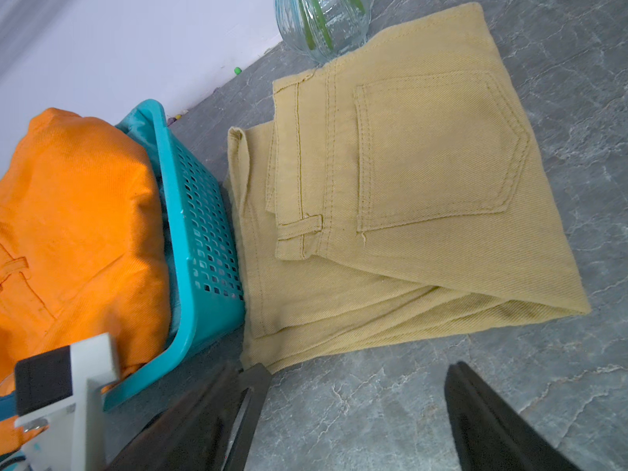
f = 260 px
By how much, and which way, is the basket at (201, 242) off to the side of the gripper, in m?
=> 0.12m to the left
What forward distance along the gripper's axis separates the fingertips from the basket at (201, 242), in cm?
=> about 13cm
